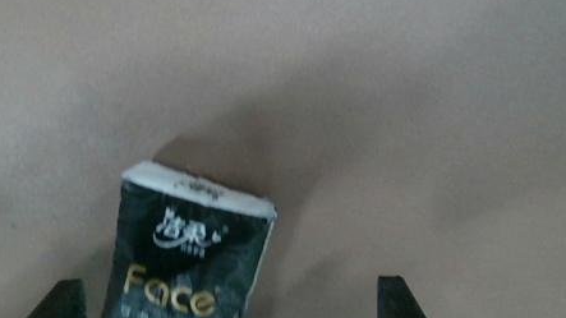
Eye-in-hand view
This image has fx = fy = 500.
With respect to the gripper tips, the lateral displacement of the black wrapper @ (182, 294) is 1.7 centimetres left.
